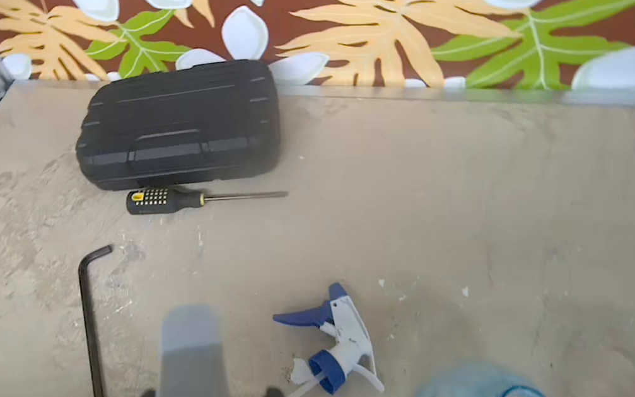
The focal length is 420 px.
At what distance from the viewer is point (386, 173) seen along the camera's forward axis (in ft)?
1.685

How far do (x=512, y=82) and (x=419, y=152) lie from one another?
0.520 ft

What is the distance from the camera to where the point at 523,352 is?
0.418m

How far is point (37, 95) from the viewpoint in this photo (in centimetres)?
60.9

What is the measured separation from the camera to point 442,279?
450mm

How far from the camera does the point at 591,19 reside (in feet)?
1.699

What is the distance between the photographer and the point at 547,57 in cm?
55.8

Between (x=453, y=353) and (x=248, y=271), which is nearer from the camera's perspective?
(x=453, y=353)

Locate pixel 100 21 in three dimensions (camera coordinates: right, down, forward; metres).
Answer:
(-0.314, -0.243, 0.553)

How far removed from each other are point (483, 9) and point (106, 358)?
0.530 m

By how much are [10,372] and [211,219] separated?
26.5 cm

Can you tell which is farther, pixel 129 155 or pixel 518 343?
pixel 129 155

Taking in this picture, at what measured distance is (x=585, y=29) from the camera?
0.527 m

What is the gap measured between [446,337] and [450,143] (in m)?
0.207

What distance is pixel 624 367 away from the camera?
16.31 inches

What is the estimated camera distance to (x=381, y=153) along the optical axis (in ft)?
1.732

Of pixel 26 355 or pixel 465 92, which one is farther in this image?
pixel 465 92

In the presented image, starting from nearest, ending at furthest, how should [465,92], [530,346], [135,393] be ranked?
[135,393], [530,346], [465,92]

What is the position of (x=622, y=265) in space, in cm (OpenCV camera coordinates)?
(25.5, 5.2, 45.8)

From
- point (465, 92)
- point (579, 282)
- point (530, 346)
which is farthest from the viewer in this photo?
point (465, 92)

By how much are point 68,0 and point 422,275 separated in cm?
56.0

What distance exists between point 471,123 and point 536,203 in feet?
0.355

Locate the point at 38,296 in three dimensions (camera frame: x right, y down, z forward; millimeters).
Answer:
(-319, 108, 432)
